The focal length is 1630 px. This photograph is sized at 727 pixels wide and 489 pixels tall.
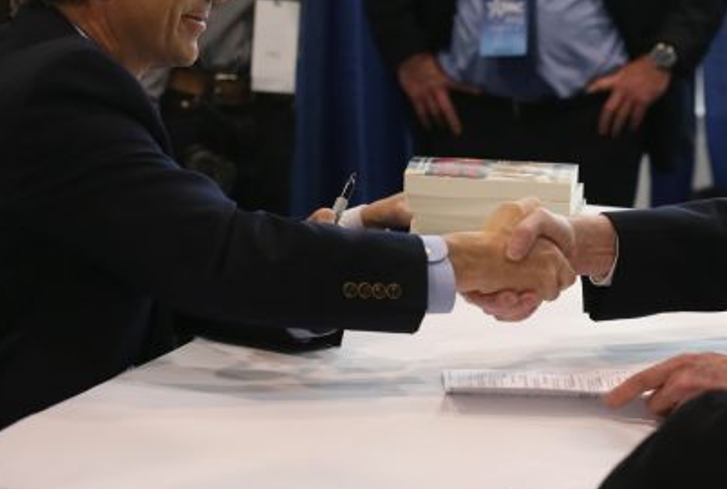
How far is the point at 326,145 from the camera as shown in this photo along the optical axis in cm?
550

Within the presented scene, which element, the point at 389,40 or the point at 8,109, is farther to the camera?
the point at 389,40

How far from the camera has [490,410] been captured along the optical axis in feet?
6.62

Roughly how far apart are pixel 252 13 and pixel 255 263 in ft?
7.52

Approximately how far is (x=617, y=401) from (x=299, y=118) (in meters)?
3.53

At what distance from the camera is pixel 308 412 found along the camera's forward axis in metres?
2.03

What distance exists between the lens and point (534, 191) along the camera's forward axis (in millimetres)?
2654

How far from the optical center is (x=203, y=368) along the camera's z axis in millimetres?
2234

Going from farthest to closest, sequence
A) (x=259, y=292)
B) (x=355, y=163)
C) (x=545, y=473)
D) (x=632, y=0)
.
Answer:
(x=355, y=163), (x=632, y=0), (x=259, y=292), (x=545, y=473)

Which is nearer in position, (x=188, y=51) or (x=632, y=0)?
(x=188, y=51)

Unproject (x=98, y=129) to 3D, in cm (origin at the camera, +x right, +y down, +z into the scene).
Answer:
(-34, -15, 211)

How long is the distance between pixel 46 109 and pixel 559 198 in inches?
35.7

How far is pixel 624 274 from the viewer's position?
7.95ft

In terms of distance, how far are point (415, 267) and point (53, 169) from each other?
19.2 inches

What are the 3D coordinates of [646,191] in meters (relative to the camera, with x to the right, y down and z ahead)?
(0.98, -0.18, 5.61)

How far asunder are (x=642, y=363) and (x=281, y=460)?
638mm

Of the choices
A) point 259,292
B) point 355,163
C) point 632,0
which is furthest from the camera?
point 355,163

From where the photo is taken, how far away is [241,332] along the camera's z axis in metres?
2.35

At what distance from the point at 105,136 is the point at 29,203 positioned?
127mm

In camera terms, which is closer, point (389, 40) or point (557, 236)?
point (557, 236)

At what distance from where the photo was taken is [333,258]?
215 centimetres

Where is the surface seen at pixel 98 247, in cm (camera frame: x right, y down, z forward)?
(-34, 0, 211)

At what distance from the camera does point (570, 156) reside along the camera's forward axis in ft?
15.1
